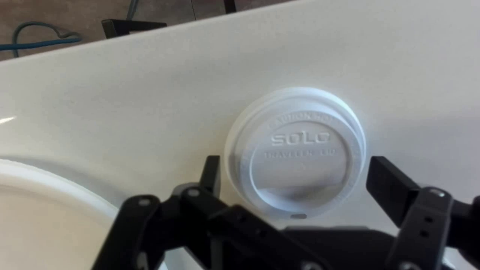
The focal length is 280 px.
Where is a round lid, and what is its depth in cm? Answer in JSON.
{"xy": [294, 156], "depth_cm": 17.5}
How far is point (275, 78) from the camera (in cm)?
16.5
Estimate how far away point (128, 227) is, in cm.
9.3
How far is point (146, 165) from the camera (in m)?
0.18
